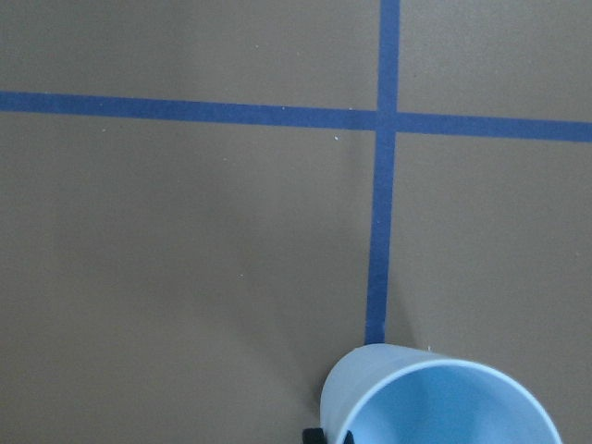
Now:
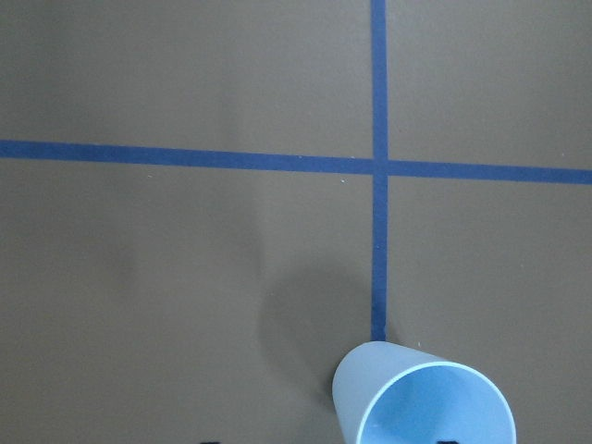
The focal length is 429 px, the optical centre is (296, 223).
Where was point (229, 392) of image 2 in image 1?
[191, 389]
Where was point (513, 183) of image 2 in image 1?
[567, 145]
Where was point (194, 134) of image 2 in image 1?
[157, 80]
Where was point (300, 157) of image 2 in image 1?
[283, 109]
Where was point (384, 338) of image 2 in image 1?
[383, 337]
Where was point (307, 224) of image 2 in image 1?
[290, 191]
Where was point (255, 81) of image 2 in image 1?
[231, 16]
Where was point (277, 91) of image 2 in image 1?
[258, 27]
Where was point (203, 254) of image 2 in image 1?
[164, 224]
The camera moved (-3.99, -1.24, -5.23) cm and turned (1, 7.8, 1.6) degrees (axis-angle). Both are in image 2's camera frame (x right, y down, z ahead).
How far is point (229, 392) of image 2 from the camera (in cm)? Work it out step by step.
Same point in image 1: (191, 389)
Lens distortion: small
Corrected for the turn = (191, 389) rotated by (-1, -7.8, -1.6) degrees = (131, 409)
Shift in x = 131 − 229 = -98 px
Pixels from centre = 131 − 296 = -165 px
Depth = (focal length × move right − pixels from centre × move ahead) ÷ shift = (429 × (-3.99) − (-165) × (-5.23)) ÷ (-98) = (-1711.71 − 862.95) ÷ (-98) = -2574.66 ÷ (-98) = 26.3 cm
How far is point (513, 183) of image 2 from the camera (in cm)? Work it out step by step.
Same point in image 1: (567, 145)
Lens distortion: small
Corrected for the turn = (567, 145) rotated by (-1, -7.8, -1.6) degrees = (489, 152)
Shift in y = 152 − 183 = -31 px
Pixels from centre = 152 − 223 = -71 px
Depth = (focal length × move down − pixels from centre × move ahead) ÷ shift = (429 × (-1.24) − (-71) × (-5.23)) ÷ (-31) = (-531.96 − 371.33) ÷ (-31) = -903.29 ÷ (-31) = 29.1 cm
